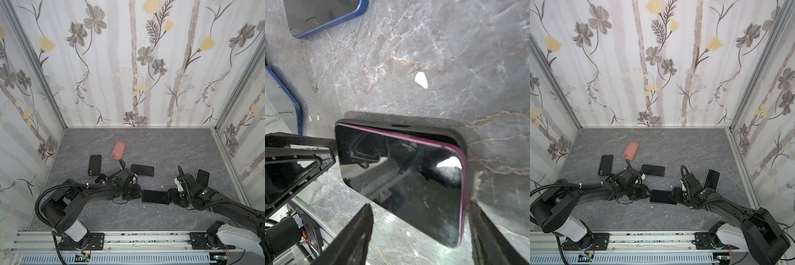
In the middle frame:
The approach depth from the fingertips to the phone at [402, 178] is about 1.2 inches.
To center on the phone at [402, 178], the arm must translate left.
